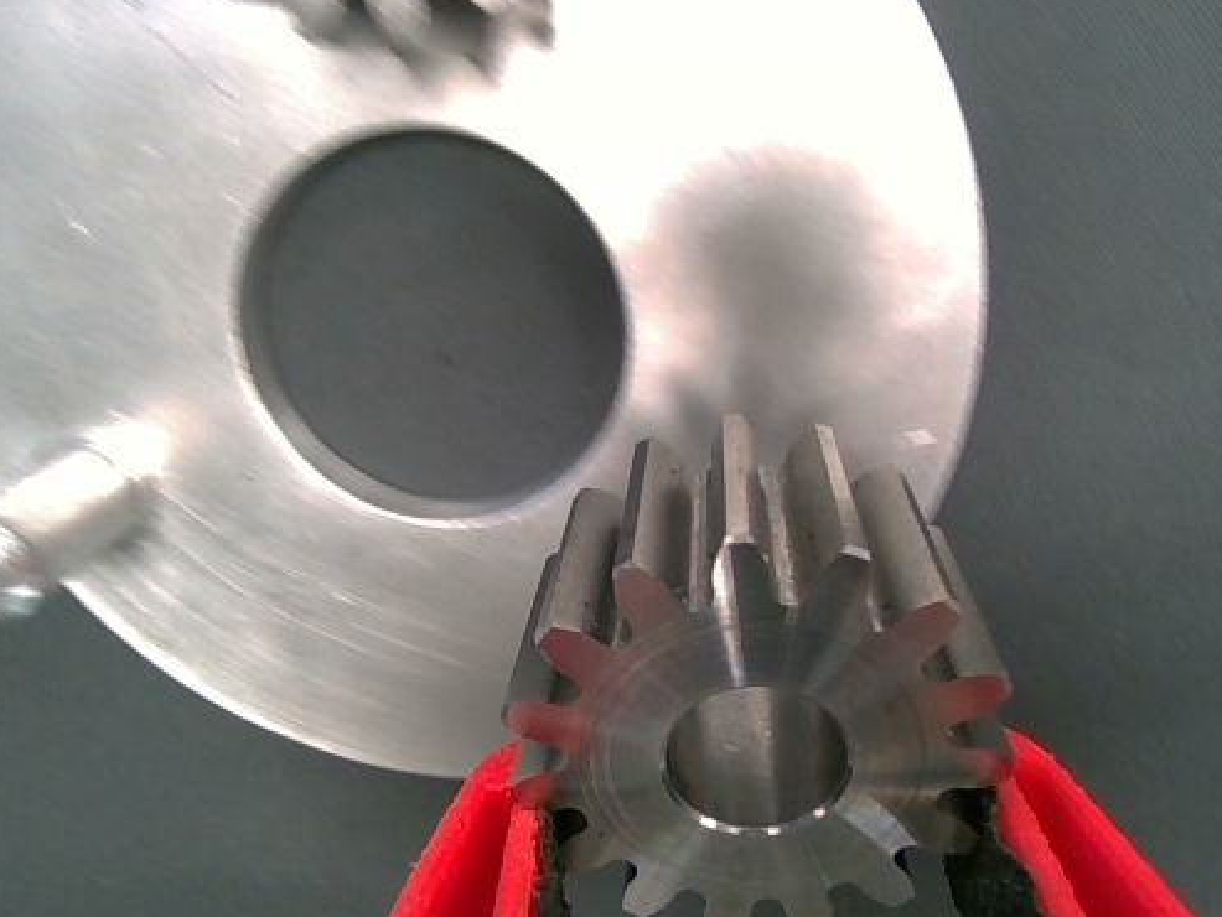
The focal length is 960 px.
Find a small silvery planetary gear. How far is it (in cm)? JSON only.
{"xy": [762, 682], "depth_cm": 7.7}
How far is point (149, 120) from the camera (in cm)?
11.2
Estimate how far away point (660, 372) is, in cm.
12.2
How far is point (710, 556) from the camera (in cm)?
8.1
